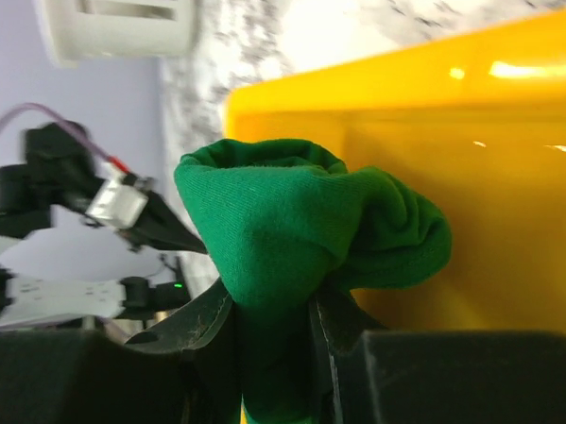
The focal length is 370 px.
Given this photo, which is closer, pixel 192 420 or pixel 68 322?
pixel 192 420

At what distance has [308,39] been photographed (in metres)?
0.226

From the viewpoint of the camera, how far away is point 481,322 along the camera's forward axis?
0.427ft

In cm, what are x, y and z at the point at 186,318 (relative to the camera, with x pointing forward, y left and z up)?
(8.7, 2.3, -2.5)

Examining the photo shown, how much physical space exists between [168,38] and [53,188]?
0.751ft

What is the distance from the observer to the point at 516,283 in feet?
0.384

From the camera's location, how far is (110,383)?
41 mm

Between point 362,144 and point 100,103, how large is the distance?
811mm

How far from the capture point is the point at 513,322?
0.119 meters

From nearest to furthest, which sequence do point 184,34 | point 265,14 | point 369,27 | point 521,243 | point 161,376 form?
point 161,376 → point 521,243 → point 369,27 → point 265,14 → point 184,34

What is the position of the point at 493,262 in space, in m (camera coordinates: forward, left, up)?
(0.124, -0.072, -0.017)

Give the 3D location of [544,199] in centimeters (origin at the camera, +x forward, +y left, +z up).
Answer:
(10.7, -7.7, 0.4)

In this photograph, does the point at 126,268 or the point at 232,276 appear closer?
the point at 232,276

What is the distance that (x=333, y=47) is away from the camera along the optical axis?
203mm

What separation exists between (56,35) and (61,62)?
0.151 feet

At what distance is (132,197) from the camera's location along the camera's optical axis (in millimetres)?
411

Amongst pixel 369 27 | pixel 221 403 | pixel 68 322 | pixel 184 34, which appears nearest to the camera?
pixel 221 403

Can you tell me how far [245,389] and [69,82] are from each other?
867 millimetres

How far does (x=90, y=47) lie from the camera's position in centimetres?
42.6

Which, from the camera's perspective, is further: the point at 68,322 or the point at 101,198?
the point at 68,322

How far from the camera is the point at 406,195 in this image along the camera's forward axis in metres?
0.115

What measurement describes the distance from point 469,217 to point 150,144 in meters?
0.889

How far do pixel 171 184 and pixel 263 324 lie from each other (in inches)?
32.01
